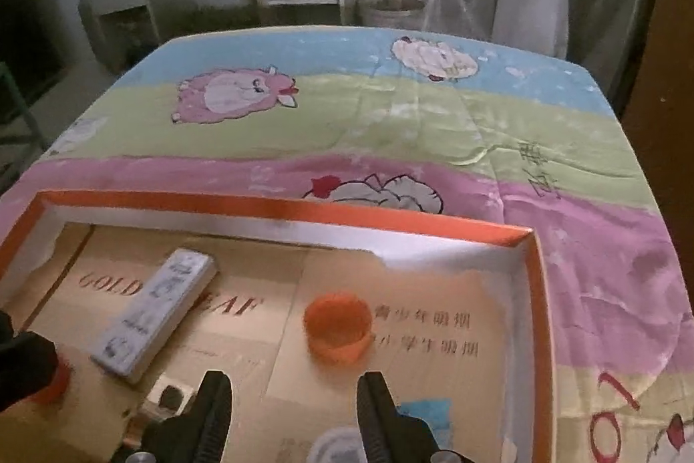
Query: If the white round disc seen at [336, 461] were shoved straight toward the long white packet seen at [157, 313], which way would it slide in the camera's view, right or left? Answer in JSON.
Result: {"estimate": "left"}
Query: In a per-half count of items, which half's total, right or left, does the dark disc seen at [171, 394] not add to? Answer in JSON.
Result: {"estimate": "right"}
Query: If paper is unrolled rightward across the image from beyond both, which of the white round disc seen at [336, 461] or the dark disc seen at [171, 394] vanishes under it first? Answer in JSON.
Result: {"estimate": "the dark disc"}
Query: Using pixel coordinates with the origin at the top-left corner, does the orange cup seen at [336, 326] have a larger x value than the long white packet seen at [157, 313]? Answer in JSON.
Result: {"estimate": "yes"}
